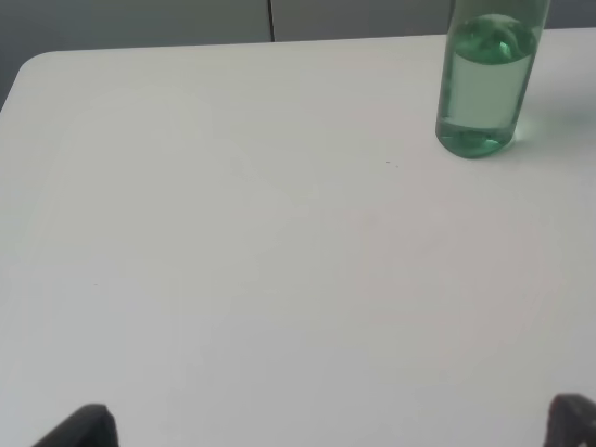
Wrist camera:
Q: Distance, please: fingertips to the bottle.
A) 18.8 cm
B) 36.0 cm
C) 69.0 cm
A: B
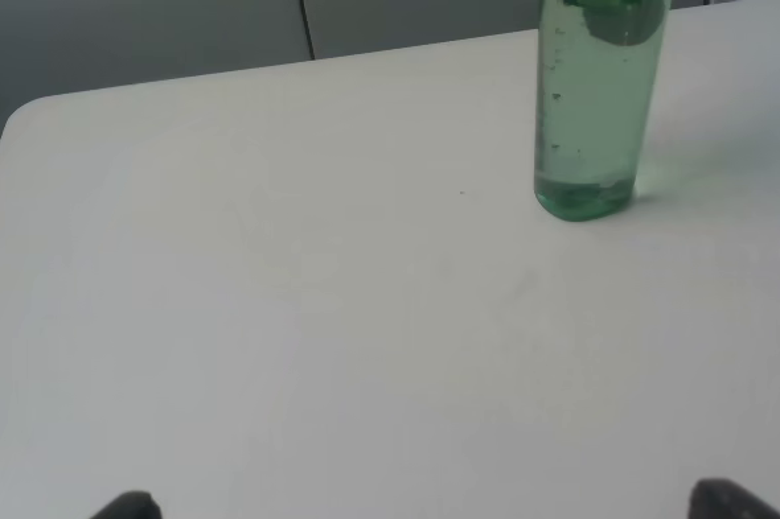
Q: Distance, please: fingertips to the bottle.
A) 18.6 cm
B) 6.4 cm
C) 10.9 cm
D) 31.7 cm
A: D
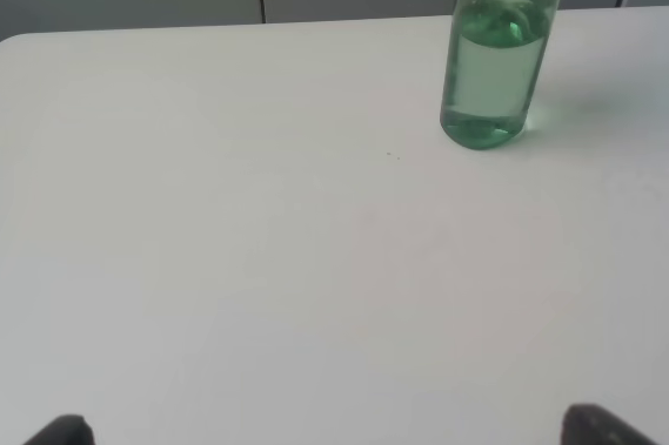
Q: Distance, please: fingertips to the bottle.
A) 36.0 cm
B) 66.5 cm
C) 19.5 cm
A: A
